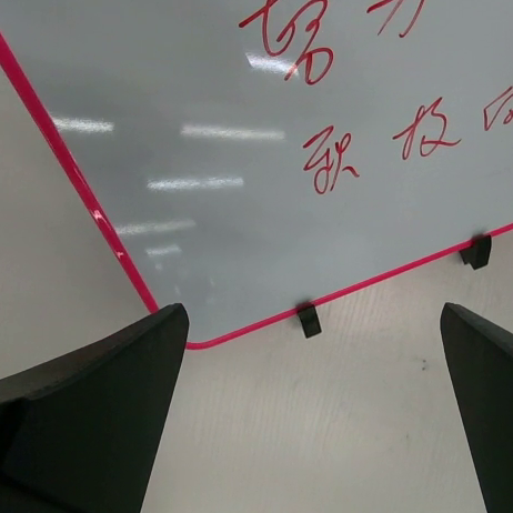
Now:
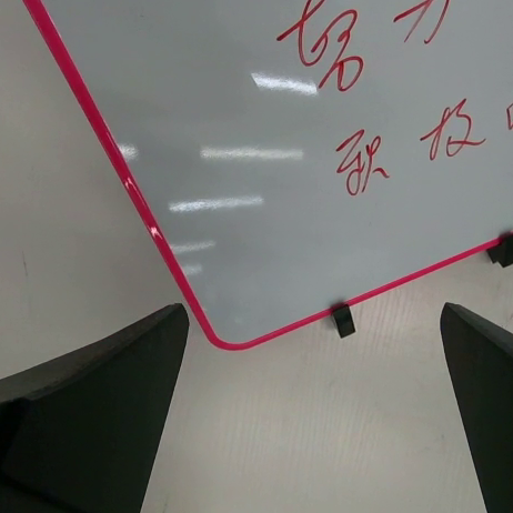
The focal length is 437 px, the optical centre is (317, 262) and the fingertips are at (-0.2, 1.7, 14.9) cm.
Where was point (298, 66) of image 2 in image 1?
[261, 55]
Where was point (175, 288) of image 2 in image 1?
[125, 278]
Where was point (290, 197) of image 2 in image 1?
[253, 192]
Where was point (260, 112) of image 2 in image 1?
[218, 102]
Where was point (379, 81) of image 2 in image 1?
[350, 75]
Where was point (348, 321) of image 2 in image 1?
[314, 322]
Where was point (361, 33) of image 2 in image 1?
[331, 23]
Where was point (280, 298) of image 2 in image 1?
[246, 295]
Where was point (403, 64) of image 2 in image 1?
[376, 59]
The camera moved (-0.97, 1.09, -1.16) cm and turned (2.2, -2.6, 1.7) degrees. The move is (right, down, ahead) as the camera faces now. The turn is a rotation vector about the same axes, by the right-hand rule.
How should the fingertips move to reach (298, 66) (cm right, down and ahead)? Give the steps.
Match in image 1: (261, 55)
Lens distortion: small
Without the rotation = (261, 55) rotated by (-2.2, 2.6, -1.7) degrees = (276, 78)
Parallax in x = 276 − 298 = -22 px
Pixels from centre = 276 − 317 = -41 px
Depth = (focal length × move right − pixels from centre × move ahead) / parallax = (437 × (-0.97) − (-41) × (-1.16)) / (-22) = (-423.89 − 47.56) / (-22) = -471.45 / (-22) = 21.4 cm
Right of the camera = (x − centre x) × depth / focal length = (298 − 317) × 21.4 / 437 = -0.9 cm
Down from the camera = (y − centre y) × depth / focal length = (66 − 262) × 21.4 / 437 = -9.6 cm
Offset = (right, down, depth) − fingertips = (-0.9, -9.6, 21.4) − (-0.2, 1.7, 14.9) = (-0.7, -11.3, 6.5) cm
Is that point where the fingertips would close? no
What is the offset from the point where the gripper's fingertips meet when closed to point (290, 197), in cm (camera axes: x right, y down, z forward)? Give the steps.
Match in image 1: (253, 192)
Lens distortion: small
Without the rotation = (253, 192) rotated by (-2.2, 2.6, -1.7) degrees = (272, 211)
Parallax in x = 272 − 290 = -18 px
Pixels from centre = 272 − 317 = -45 px
Depth = (focal length × move right − pixels from centre × move ahead) / parallax = (437 × (-0.97) − (-45) × (-1.16)) / (-18) = (-423.89 − 52.2) / (-18) = -476.09 / (-18) = 26.4 cm
Right of the camera = (x − centre x) × depth / focal length = (290 − 317) × 26.4 / 437 = -1.6 cm
Down from the camera = (y − centre y) × depth / focal length = (197 − 262) × 26.4 / 437 = -3.9 cm
Offset = (right, down, depth) − fingertips = (-1.6, -3.9, 26.4) − (-0.2, 1.7, 14.9) = (-1.4, -5.6, 11.5) cm
Is that point where the fingertips would close? no
